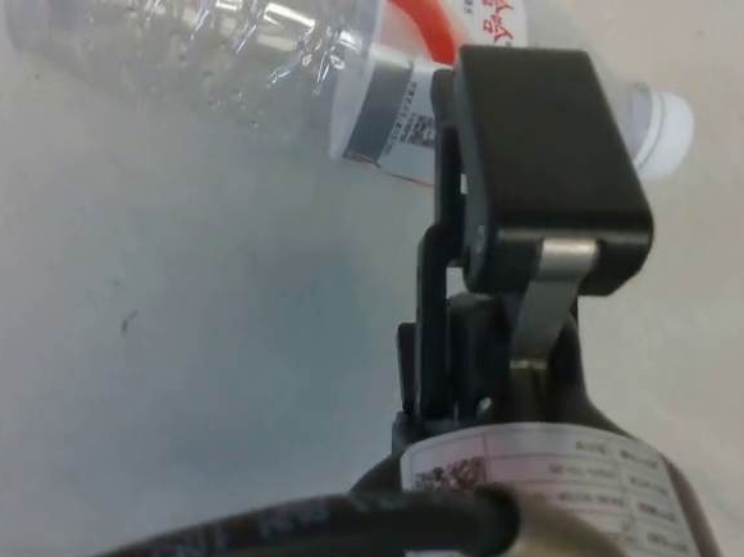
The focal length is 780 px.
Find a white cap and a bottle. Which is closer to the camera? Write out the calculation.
White cap: pixel (665, 147), depth ≈ 27.3 cm
Bottle: pixel (323, 76), depth ≈ 23.7 cm
Compare the depths: 23.7 < 27.3
Answer: bottle
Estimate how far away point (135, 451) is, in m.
0.464
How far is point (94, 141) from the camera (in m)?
0.322
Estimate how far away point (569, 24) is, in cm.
29.1
